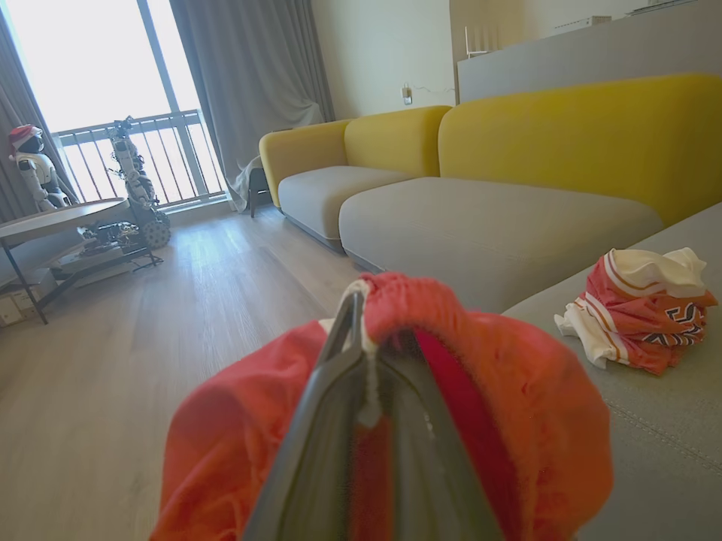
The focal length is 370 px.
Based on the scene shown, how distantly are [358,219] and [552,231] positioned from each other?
2.686 feet

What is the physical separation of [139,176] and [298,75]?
5.661 feet

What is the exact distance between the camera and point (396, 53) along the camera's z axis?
2412mm

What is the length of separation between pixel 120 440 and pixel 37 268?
4.904 ft

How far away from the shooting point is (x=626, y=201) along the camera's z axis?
973 mm

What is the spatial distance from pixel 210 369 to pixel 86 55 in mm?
3219

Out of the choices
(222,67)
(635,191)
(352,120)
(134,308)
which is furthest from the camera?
(222,67)

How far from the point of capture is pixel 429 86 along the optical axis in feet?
7.210

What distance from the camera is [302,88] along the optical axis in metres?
3.483

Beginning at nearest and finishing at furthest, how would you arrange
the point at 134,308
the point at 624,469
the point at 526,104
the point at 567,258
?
the point at 624,469 → the point at 567,258 → the point at 526,104 → the point at 134,308

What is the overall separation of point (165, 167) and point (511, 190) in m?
3.296

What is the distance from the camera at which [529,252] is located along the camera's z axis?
0.800 meters

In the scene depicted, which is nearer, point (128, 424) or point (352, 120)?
point (128, 424)

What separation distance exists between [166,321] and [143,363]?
0.305m

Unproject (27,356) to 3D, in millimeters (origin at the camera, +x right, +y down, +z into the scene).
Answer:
(-1383, 358, 1549)

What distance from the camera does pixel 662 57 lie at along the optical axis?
1033 millimetres

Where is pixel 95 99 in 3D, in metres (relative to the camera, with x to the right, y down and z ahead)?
(-2.198, -1.419, 3.034)

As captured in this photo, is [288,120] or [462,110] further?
[288,120]

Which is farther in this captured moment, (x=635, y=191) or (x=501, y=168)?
(x=501, y=168)

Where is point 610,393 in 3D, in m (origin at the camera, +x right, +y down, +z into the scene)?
(0.288, 0.143, 0.407)

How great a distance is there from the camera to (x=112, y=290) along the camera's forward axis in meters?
2.140

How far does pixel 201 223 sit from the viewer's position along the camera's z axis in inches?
134.40

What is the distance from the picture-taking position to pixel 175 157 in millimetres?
3471
